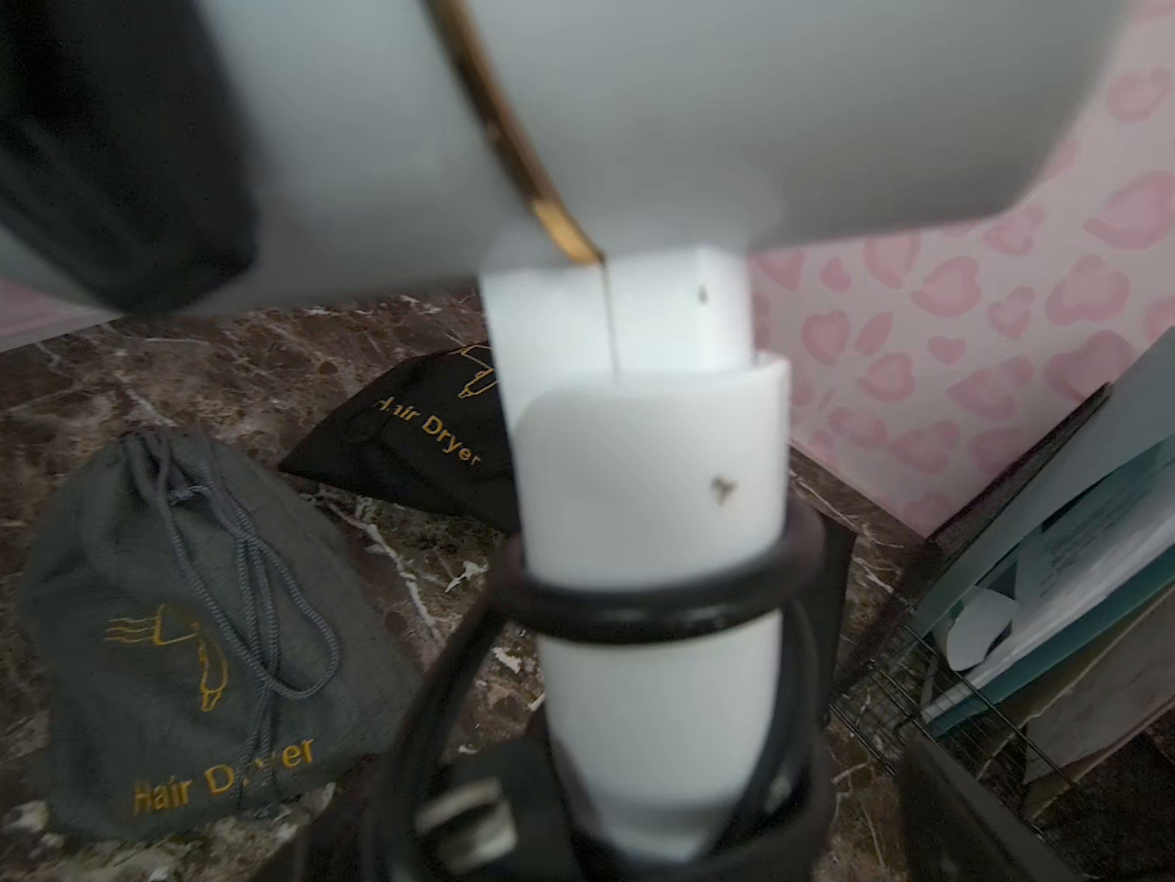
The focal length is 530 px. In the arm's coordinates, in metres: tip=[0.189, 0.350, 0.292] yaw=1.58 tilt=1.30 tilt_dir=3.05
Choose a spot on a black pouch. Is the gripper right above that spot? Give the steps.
Black pouch: at (414, 445)
Where the gripper would land: (662, 768)
Offset right in the picture ≈ -0.117 m
Offset up in the picture ≈ 0.256 m
Picture right, in the arm's axes = (cos(yaw), sin(yaw)) = (cos(1.58), sin(1.58)) = (-0.009, 1.000)
Picture up, in the arm's axes = (-sin(yaw), cos(yaw)) = (-1.000, -0.009)
Move = offset right · picture right + offset up · picture up = -0.117 · (-0.009, 1.000) + 0.256 · (-1.000, -0.009) = (-0.255, -0.119) m
New position = tip + move = (0.189, 0.350) + (-0.255, -0.119) = (-0.066, 0.231) m
Length of the move = √((-0.255)² + (-0.119)²) = 0.281 m
Lined up (within 0.02 m)? 0.281 ≥ 0.02, so no
